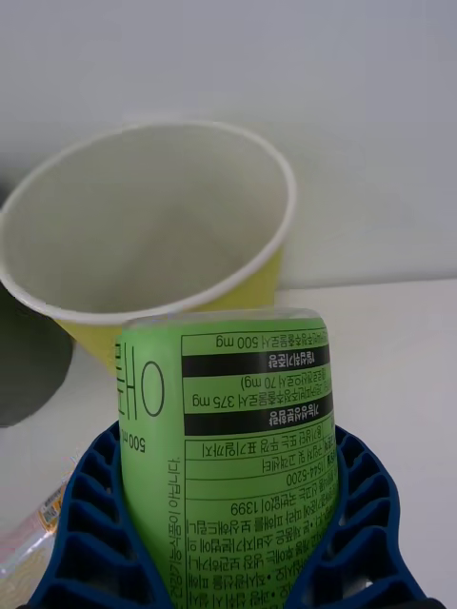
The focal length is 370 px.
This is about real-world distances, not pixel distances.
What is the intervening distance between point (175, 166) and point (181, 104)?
5.8 centimetres

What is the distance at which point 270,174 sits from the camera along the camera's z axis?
299 millimetres

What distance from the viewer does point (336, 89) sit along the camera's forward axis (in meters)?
0.287

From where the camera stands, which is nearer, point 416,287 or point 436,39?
point 436,39

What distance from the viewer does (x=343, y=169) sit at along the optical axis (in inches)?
13.57

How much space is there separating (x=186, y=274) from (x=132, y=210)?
0.107 metres

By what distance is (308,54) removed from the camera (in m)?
0.267

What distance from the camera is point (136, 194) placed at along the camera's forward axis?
0.364 metres

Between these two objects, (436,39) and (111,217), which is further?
(111,217)

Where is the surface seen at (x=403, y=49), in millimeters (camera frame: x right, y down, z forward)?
(125, -182, 263)

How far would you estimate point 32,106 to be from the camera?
30.5 centimetres

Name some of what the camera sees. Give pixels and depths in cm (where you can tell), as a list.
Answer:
- light green bin (142,238): 40.0 cm
- green bottle (238,448)

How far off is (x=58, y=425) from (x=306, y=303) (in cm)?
32.9

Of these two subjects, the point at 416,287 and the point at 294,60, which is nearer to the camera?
the point at 294,60

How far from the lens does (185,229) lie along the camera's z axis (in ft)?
1.331

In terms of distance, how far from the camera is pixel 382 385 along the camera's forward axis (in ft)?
1.321

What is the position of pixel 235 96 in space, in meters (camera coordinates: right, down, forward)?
(0.007, -0.165, 0.293)

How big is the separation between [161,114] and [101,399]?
30.8cm
